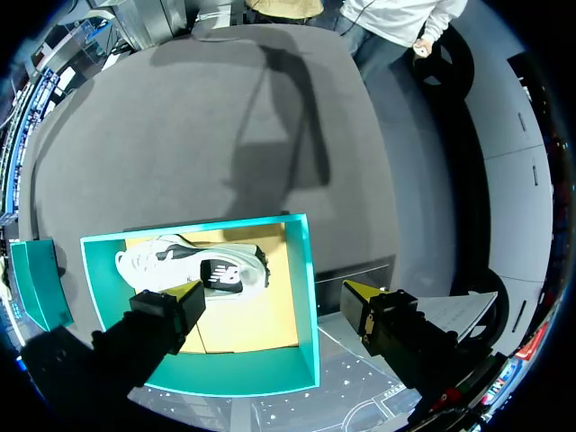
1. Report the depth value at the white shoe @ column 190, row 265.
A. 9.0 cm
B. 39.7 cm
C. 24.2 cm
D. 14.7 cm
C
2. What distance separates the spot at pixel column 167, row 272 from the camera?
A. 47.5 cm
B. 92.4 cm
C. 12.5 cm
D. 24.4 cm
D
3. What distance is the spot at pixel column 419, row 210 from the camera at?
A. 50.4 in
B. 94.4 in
A
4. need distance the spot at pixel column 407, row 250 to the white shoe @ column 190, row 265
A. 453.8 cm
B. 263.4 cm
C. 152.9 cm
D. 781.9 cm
C
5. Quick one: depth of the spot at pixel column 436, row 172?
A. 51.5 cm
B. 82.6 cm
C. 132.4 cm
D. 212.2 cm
C
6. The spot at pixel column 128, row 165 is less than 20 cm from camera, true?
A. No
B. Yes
A
